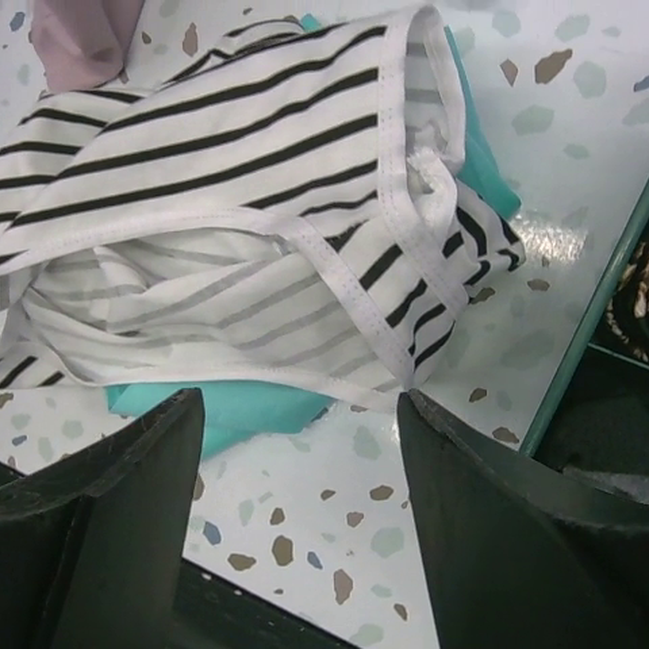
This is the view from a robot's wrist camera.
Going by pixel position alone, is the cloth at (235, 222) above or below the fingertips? above
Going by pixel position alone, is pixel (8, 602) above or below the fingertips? below
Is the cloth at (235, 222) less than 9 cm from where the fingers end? nope
